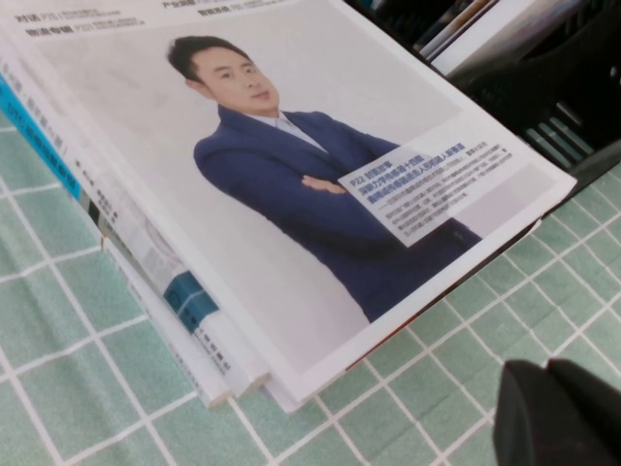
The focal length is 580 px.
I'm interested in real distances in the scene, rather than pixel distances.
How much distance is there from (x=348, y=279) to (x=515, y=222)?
0.326 ft

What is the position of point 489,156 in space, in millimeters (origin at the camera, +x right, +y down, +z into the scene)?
(100, -45, 316)

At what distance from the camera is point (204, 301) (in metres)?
0.23

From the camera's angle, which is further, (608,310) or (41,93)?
(608,310)

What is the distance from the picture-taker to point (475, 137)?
32.3 centimetres

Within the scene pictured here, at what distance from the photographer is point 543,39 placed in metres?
0.42

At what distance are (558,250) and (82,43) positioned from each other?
0.35 meters

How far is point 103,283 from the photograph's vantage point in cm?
30.2

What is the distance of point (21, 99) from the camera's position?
0.27m

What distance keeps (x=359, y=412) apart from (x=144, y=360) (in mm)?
112

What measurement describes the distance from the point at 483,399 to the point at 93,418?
0.21 m

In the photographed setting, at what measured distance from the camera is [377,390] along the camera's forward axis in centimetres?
31.3

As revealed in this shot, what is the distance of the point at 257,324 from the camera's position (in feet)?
0.74

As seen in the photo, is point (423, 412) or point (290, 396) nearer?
point (290, 396)

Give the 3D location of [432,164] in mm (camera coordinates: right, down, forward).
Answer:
(67, -39, 304)

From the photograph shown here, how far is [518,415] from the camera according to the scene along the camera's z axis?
0.330ft

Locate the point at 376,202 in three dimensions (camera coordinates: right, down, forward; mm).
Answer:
(35, -18, 281)

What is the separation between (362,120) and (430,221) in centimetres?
7.0

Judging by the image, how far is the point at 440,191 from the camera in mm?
294

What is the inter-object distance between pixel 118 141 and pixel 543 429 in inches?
8.59

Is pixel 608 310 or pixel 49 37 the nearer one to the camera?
pixel 49 37
